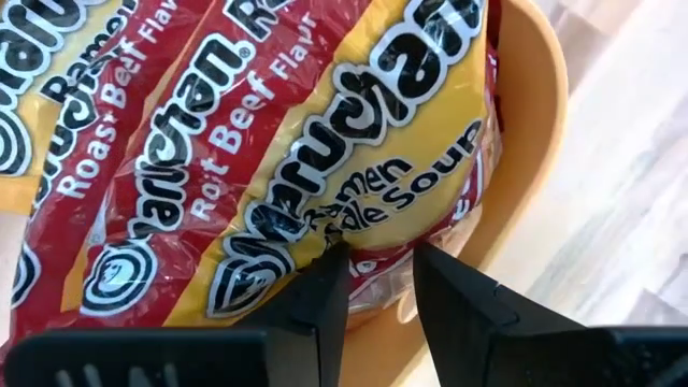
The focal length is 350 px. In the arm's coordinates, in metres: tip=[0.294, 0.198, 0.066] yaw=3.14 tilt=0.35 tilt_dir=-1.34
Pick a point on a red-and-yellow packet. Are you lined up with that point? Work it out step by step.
Red-and-yellow packet: pixel (355, 173)
Going straight down, the gripper lands at: (379, 257)
Offset right in the picture: about -0.005 m
Offset up in the picture: about 0.025 m
Picture right, in the arm's axes = (cos(yaw), sin(yaw)) = (cos(3.14), sin(3.14)) = (-1.000, 0.002)
Picture up, in the arm's axes = (-sin(yaw), cos(yaw)) = (-0.002, -1.000)
Move = offset right * picture right + offset up * picture up = -0.005 * (-1.000, 0.002) + 0.025 * (-0.002, -1.000) = (0.005, -0.025) m
New position = tip + move = (0.294, 0.198) + (0.005, -0.025) = (0.299, 0.173) m
Length of the move = sqrt(0.005^2 + (-0.025)^2) = 0.025 m
Lined up (within 0.02 m)? 0.025 >= 0.02, so no
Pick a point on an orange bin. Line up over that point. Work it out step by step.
Orange bin: pixel (532, 141)
Going straight down, the gripper lands at: (379, 257)
Offset right in the picture: about 0.045 m
Offset up in the picture: about 0.035 m
Picture right, in the arm's axes = (cos(yaw), sin(yaw)) = (cos(3.14), sin(3.14)) = (-1.000, 0.002)
Picture up, in the arm's axes = (-sin(yaw), cos(yaw)) = (-0.002, -1.000)
Move = offset right * picture right + offset up * picture up = 0.045 * (-1.000, 0.002) + 0.035 * (-0.002, -1.000) = (-0.045, -0.035) m
New position = tip + move = (0.294, 0.198) + (-0.045, -0.035) = (0.249, 0.163) m
Length of the move = sqrt((-0.045)^2 + (-0.035)^2) = 0.057 m
Lined up before the move (within 0.02 m)? 0.057 >= 0.02, so no
